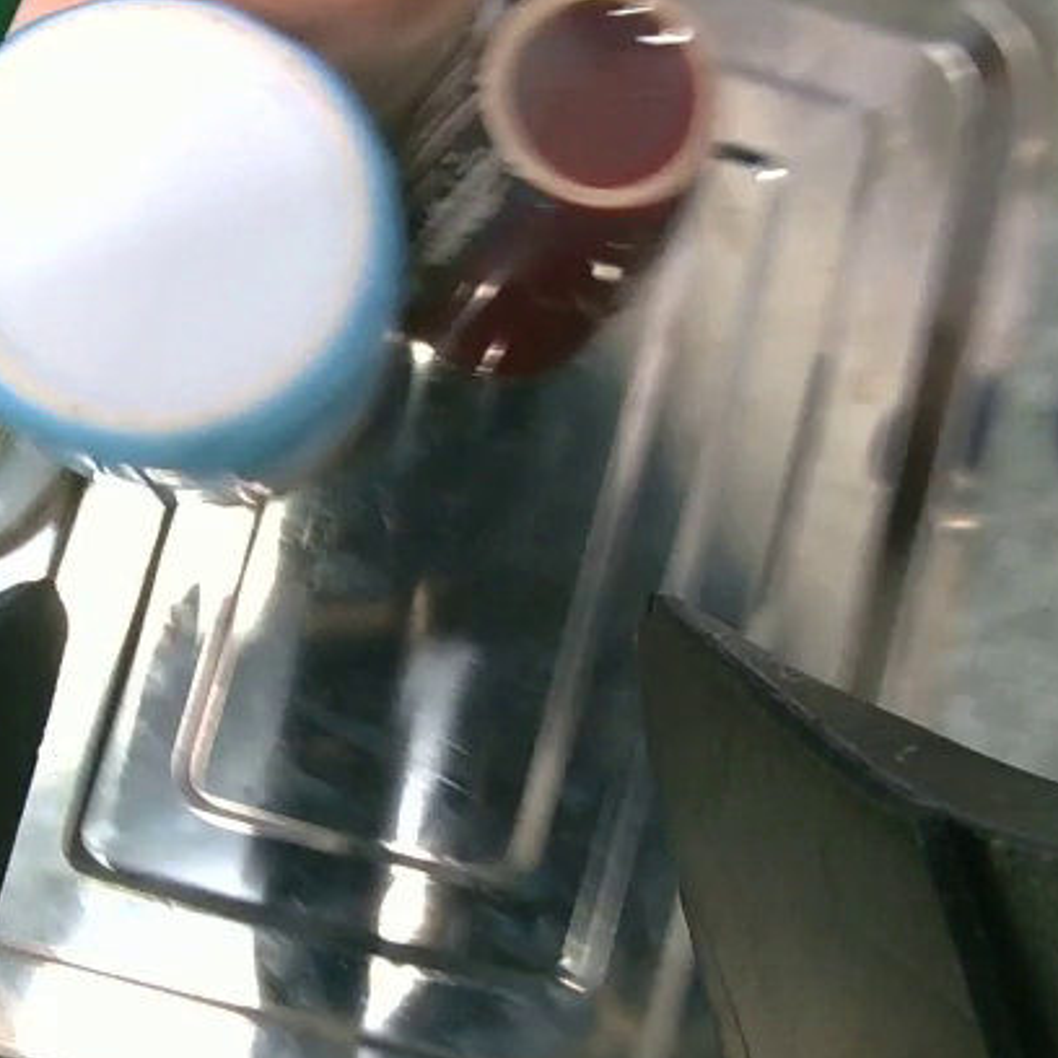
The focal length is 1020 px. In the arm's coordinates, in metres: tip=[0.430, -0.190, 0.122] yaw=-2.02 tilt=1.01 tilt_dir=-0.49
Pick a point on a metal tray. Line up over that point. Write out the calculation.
Metal tray: at (340, 851)
Going straight down, the gripper lands at: (333, 616)
Offset right in the image ≈ 0.003 m
Offset up in the image ≈ -0.057 m
Image right, in the arm's axes = (cos(yaw), sin(yaw)) = (cos(-2.02), sin(-2.02)) = (-0.434, -0.901)
Image up, in the arm's axes = (-sin(yaw), cos(yaw)) = (0.901, -0.434)
Move = offset right * image right + offset up * image up = 0.003 * (-0.434, -0.901) + (-0.057) * (0.901, -0.434) = (-0.053, 0.022) m
Goal = tip + move = (0.430, -0.190) + (-0.053, 0.022) = (0.377, -0.168) m
Length of the move = sqrt((-0.053)^2 + 0.022^2) = 0.057 m
Lined up before moving (within 0.02 m)? 0.057 >= 0.02, so no
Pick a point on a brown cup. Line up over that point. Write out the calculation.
Brown cup: at (553, 164)
Going straight down, the gripper lands at: (333, 616)
Offset right in the image ≈ 0.033 m
Offset up in the image ≈ 0.076 m
Image right, in the arm's axes = (cos(yaw), sin(yaw)) = (cos(-2.02), sin(-2.02)) = (-0.434, -0.901)
Image up, in the arm's axes = (-sin(yaw), cos(yaw)) = (0.901, -0.434)
Move = offset right * image right + offset up * image up = 0.033 * (-0.434, -0.901) + 0.076 * (0.901, -0.434) = (0.054, -0.063) m
Goal = tip + move = (0.430, -0.190) + (0.054, -0.063) = (0.484, -0.253) m
Length of the move = sqrt(0.054^2 + (-0.063)^2) = 0.083 m
Lined up before moving (within 0.02 m)? 0.083 >= 0.02, so no
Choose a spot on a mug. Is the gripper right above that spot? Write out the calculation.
Mug: at (162, 229)
Going straight down, the gripper lands at: (333, 616)
Offset right in the image ≈ -0.030 m
Offset up in the image ≈ 0.061 m
Image right, in the arm's axes = (cos(yaw), sin(yaw)) = (cos(-2.02), sin(-2.02)) = (-0.434, -0.901)
Image up, in the arm's axes = (-sin(yaw), cos(yaw)) = (0.901, -0.434)
Move = offset right * image right + offset up * image up = -0.030 * (-0.434, -0.901) + 0.061 * (0.901, -0.434) = (0.068, 0.001) m
Goal = tip + move = (0.430, -0.190) + (0.068, 0.001) = (0.498, -0.189) m
Length of the move = sqrt(0.068^2 + 0.001^2) = 0.068 m
Lined up (within 0.02 m)? 0.068 >= 0.02, so no
